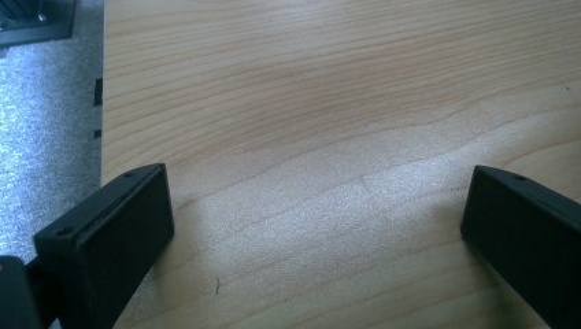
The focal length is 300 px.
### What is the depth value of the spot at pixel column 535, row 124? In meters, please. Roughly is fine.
Maybe 0.12 m.

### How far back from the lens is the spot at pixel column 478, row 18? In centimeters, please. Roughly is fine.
14 cm from the camera.

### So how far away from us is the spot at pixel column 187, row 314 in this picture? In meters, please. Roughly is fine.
0.09 m from the camera.

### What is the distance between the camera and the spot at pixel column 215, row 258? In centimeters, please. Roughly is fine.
It's roughly 9 cm from the lens.

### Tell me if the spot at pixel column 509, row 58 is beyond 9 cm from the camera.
yes

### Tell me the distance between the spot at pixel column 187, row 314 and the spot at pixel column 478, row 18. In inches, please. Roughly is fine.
Best guess: 7 in.

